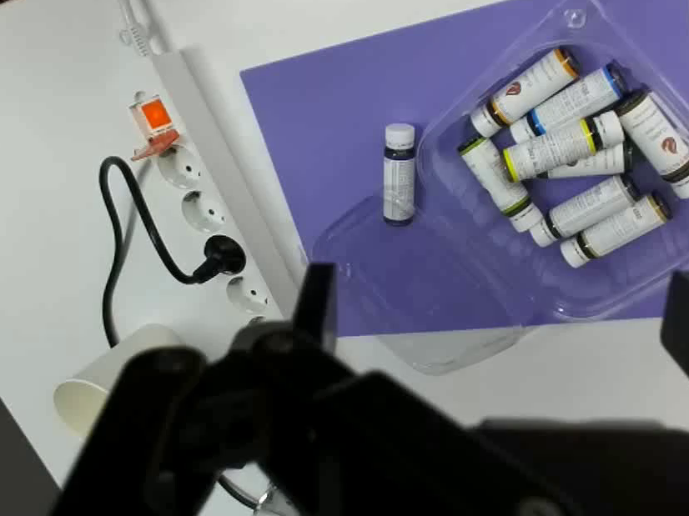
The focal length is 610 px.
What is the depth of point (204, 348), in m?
0.63
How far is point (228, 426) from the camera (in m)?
0.11
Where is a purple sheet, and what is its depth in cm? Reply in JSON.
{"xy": [376, 81], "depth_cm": 45.9}
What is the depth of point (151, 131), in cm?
49.3
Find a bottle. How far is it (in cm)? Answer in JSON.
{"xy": [399, 154], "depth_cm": 45.8}
